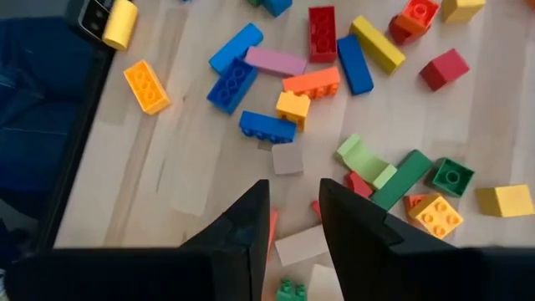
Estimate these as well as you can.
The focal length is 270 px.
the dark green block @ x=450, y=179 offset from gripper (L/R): right 18.6cm
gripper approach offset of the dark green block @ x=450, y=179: 16.8cm
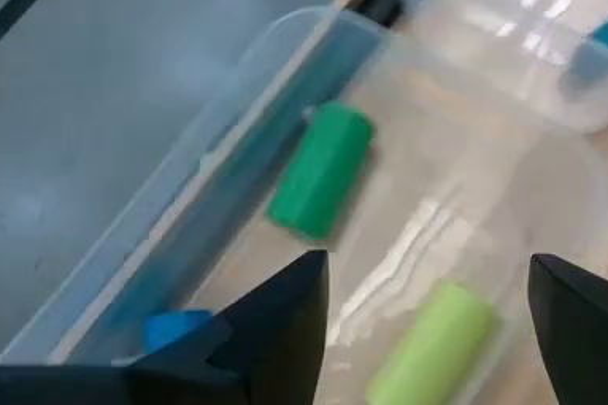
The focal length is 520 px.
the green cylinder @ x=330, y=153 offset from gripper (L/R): left 2.8cm
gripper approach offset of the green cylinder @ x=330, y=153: 13.1cm
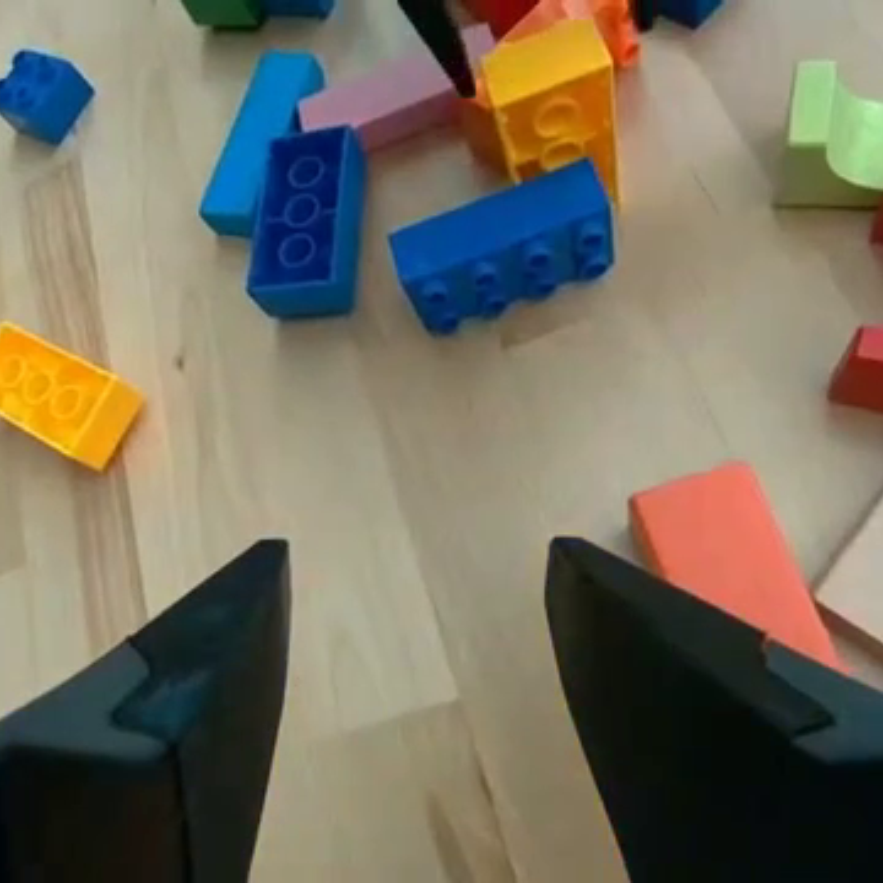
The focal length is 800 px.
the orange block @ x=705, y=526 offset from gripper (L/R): right 7.2cm
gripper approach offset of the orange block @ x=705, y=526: 7.7cm
